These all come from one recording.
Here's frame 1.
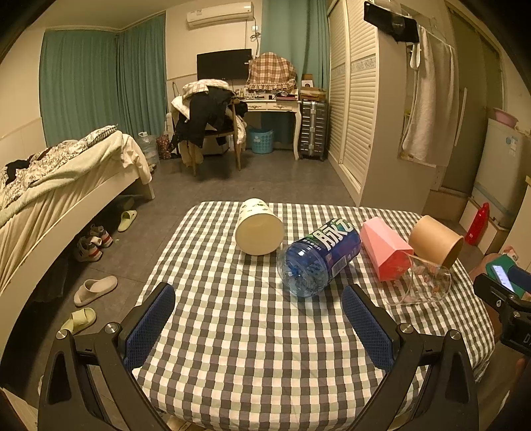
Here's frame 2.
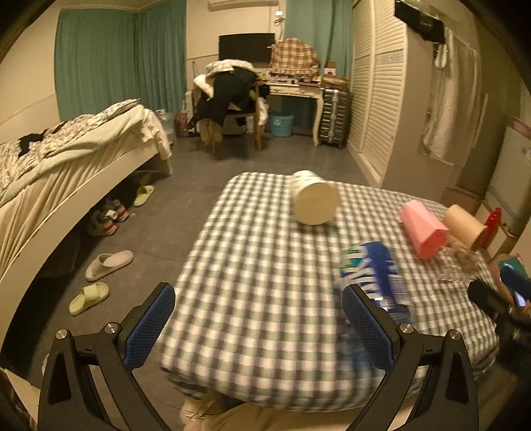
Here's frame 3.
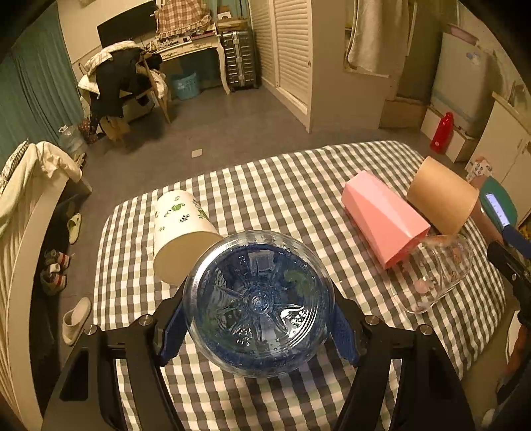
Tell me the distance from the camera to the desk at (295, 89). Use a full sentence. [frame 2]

Relative to the camera, the desk at (295, 89) sits at a depth of 1.84 m.

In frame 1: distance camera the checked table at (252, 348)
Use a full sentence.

The checked table at (252, 348) sits 0.19 m from the camera.

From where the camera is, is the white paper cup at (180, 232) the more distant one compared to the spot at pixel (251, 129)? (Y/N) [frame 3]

N

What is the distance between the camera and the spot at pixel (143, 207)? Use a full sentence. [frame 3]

The estimated depth of the spot at pixel (143, 207) from the camera is 0.26 m.

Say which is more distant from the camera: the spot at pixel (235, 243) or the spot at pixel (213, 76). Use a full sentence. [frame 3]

Of the spot at pixel (235, 243) and the spot at pixel (213, 76), the more distant from the viewpoint is the spot at pixel (213, 76).

